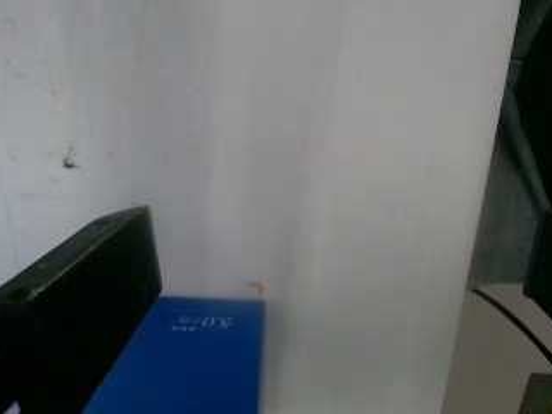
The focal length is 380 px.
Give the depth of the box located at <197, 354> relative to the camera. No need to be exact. Approximately 0.20 m.
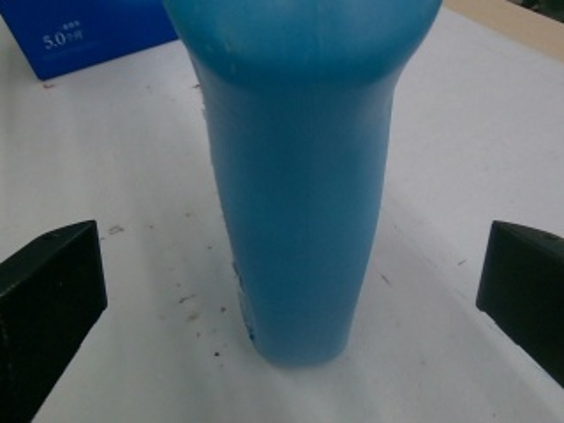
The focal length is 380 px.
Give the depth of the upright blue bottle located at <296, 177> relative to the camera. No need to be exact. Approximately 0.08 m.
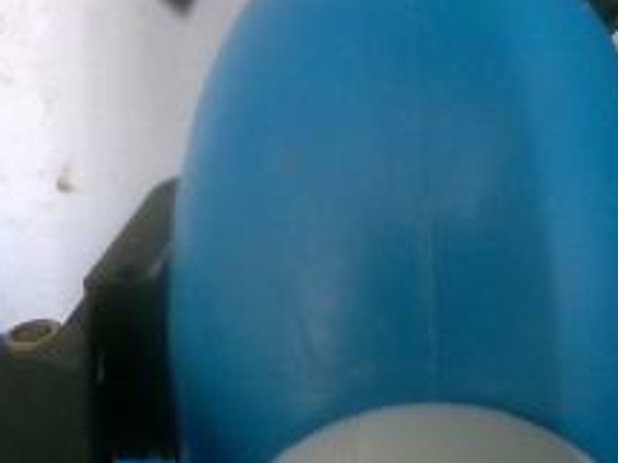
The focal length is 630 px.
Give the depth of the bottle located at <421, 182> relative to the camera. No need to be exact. Approximately 0.07 m.
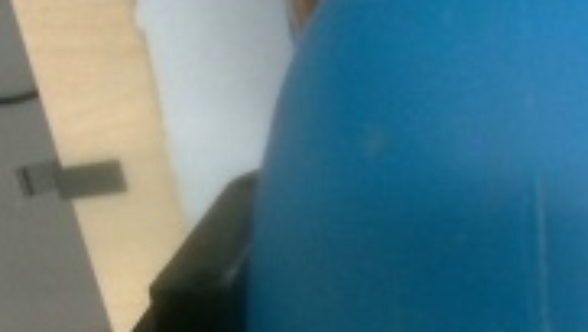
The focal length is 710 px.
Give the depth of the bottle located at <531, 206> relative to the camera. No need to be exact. Approximately 0.06 m.
